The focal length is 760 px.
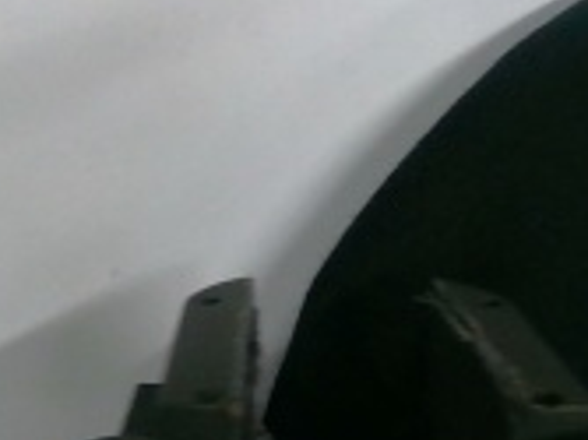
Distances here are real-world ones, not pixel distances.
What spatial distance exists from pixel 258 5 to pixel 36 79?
0.046m

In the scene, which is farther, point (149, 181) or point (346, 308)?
point (149, 181)

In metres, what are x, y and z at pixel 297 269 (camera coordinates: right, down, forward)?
(0.001, 0.009, 0.134)

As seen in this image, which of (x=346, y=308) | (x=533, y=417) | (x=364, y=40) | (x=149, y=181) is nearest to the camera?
(x=533, y=417)

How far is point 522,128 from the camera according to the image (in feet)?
0.467

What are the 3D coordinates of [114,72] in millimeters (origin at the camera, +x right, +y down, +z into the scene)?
(-33, -27, 143)

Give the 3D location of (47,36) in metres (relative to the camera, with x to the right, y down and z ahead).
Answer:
(-0.046, -0.034, 0.143)

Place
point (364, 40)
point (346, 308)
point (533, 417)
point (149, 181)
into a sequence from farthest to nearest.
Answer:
point (364, 40), point (149, 181), point (346, 308), point (533, 417)

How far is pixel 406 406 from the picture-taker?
10.0 centimetres

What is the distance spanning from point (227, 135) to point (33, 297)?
0.046 meters

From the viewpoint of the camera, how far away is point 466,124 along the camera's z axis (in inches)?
5.47

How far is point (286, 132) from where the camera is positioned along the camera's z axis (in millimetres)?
146

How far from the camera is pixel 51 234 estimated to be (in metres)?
0.127

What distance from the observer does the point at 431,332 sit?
10.0 centimetres

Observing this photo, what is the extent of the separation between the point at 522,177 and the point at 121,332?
7.4 cm

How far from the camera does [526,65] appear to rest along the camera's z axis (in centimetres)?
15.3

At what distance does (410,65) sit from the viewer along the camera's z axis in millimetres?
159

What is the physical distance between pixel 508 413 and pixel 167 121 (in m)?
0.088

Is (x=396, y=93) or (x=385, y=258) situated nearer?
(x=385, y=258)

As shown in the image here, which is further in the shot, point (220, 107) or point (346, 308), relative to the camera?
point (220, 107)

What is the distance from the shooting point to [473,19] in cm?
16.8

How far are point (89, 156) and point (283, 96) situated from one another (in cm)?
3.9

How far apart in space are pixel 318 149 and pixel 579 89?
0.053m
